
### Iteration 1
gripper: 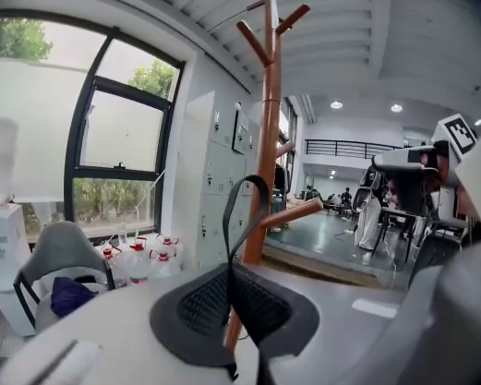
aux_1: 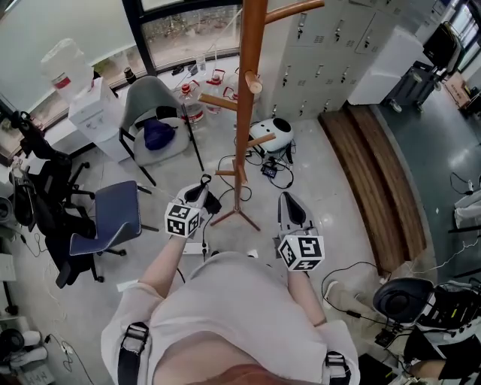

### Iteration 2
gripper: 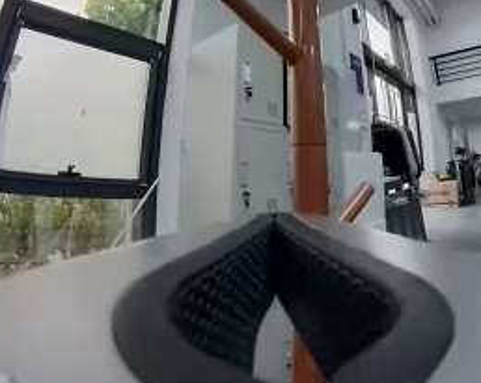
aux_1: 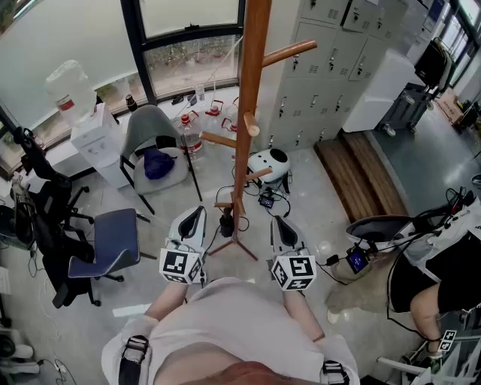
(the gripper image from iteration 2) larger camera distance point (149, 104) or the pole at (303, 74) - Point (149, 104).
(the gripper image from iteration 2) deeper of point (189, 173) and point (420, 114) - Point (420, 114).
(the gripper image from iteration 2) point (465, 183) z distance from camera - 5.19 m.
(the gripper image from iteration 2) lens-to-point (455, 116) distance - 6.38 m.
